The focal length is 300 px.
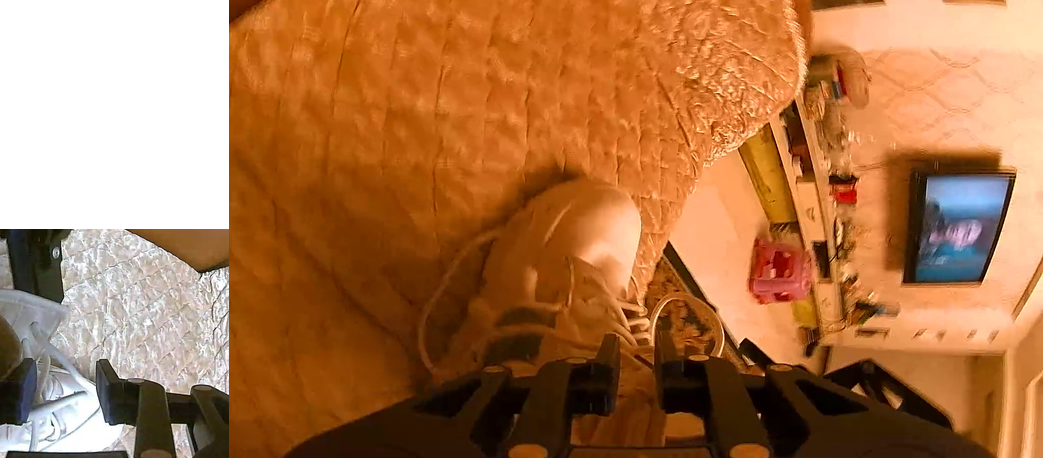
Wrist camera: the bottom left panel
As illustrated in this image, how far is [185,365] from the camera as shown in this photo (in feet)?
2.019

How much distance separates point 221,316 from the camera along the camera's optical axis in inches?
28.92

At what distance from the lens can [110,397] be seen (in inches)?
4.35

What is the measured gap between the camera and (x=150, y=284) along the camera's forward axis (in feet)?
1.987

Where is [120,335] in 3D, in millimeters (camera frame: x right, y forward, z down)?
(11, 517, -13)

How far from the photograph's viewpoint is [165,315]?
0.613 m

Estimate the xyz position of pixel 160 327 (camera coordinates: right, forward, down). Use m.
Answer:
(0.091, 0.593, -0.030)

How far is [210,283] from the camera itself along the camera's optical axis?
772mm

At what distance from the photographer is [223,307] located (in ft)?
2.428

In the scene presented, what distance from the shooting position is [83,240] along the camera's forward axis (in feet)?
1.694

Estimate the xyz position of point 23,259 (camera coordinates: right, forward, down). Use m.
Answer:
(-0.048, 0.152, -0.044)

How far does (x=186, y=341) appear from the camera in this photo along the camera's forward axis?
2.093ft
